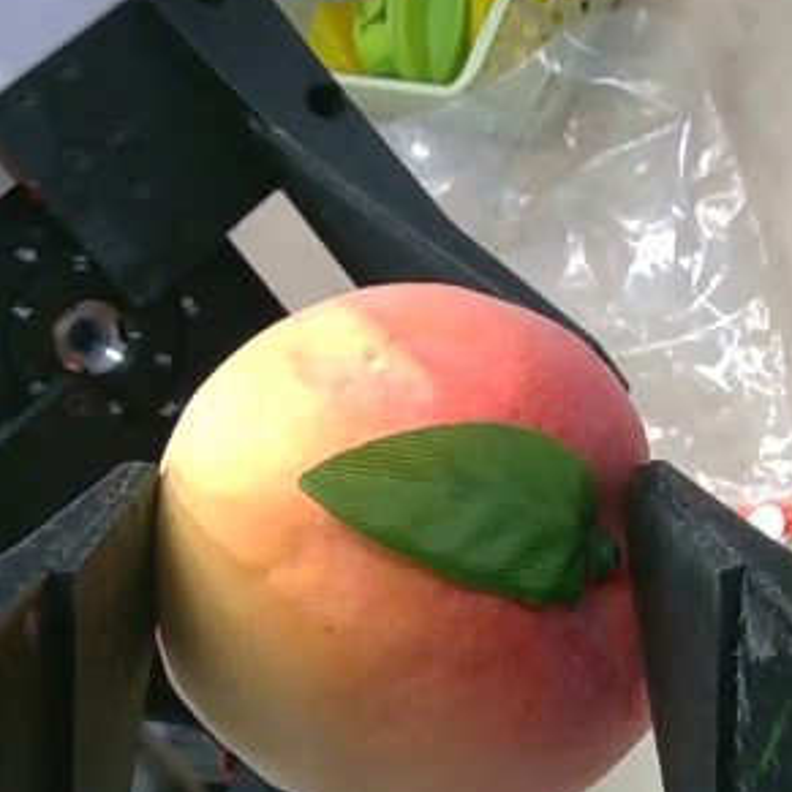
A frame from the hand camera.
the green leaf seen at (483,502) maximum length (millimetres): 32
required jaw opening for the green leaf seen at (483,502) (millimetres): 18
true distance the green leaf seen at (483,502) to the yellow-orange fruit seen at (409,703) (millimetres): 25
